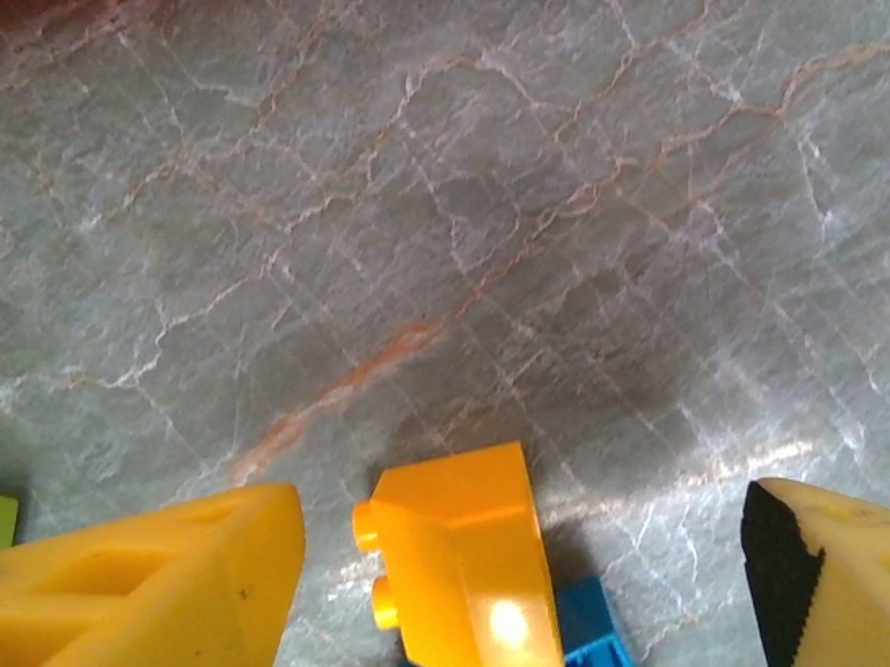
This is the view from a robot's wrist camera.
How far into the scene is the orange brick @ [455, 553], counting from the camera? In camera coordinates, the orange brick @ [455, 553] has a depth of 4.0 inches.
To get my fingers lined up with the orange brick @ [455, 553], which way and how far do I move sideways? I need to move sideways to line up with the orange brick @ [455, 553], and the move is 0.3 inches left.
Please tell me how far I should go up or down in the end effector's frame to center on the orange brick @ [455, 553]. The vertical component of the orange brick @ [455, 553]'s offset from the gripper axis, in the wrist image, is 0.4 inches down.
